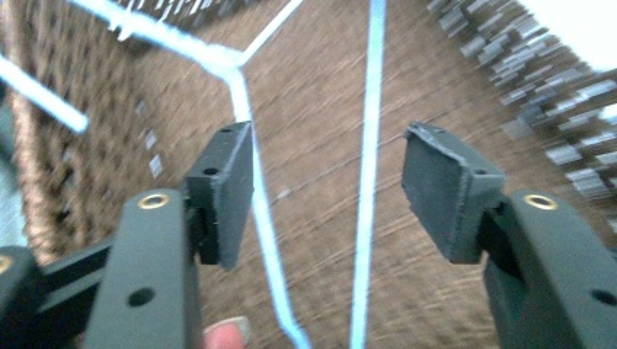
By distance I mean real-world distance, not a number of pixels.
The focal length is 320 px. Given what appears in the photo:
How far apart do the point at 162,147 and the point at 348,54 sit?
0.529 ft

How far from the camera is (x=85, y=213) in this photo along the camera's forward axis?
0.121 metres

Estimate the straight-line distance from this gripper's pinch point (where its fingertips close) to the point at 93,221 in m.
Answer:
0.094

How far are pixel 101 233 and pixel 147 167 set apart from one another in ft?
0.312

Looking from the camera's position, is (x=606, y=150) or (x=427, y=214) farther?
(x=606, y=150)

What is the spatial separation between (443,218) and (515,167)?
0.158m

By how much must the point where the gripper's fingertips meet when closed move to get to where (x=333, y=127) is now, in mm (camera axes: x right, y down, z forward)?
(14, -30, 124)

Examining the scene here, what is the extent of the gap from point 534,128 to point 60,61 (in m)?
0.282

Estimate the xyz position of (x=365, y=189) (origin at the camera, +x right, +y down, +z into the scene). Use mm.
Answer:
(39, 10, 215)

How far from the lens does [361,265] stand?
0.198m

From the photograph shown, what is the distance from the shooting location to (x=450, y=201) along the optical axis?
8.7 cm

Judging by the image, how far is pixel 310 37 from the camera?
26.0cm

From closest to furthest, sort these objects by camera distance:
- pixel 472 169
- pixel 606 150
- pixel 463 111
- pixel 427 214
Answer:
pixel 472 169 < pixel 427 214 < pixel 606 150 < pixel 463 111

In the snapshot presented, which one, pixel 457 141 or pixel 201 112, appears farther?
pixel 201 112

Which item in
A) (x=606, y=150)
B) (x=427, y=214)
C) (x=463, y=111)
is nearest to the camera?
(x=427, y=214)

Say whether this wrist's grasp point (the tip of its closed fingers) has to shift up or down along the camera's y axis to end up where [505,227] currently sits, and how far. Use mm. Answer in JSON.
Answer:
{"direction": "down", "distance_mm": 17}

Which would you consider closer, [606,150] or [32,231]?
[32,231]

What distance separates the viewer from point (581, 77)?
17.2 cm

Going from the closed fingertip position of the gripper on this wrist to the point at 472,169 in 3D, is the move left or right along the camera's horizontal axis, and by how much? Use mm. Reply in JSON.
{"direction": "right", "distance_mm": 37}

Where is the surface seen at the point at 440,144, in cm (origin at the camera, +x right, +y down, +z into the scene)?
(4.0, -0.9, 9.7)

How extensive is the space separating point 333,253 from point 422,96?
133mm

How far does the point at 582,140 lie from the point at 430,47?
0.122 metres

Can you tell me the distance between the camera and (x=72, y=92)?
151 mm

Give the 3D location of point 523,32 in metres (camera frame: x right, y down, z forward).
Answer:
(0.130, -0.086, 0.190)

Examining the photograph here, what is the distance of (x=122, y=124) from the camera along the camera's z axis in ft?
0.650

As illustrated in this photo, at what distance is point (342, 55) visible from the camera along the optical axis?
0.252 metres

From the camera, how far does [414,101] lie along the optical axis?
235mm
